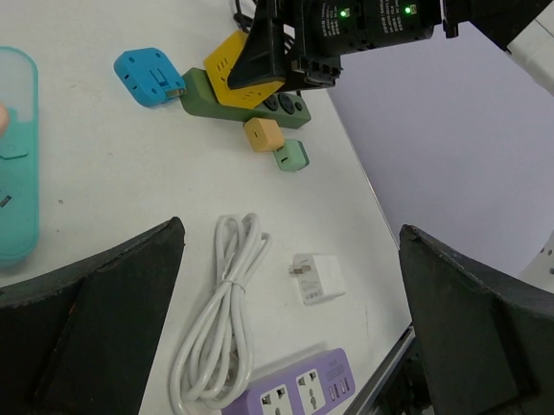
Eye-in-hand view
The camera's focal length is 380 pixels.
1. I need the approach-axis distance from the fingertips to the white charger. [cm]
Roughly 11.7 centimeters.
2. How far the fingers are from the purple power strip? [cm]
I'd put it at 24.8 centimeters.
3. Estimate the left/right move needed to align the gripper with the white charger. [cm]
From here, 1.9 centimeters to the right.
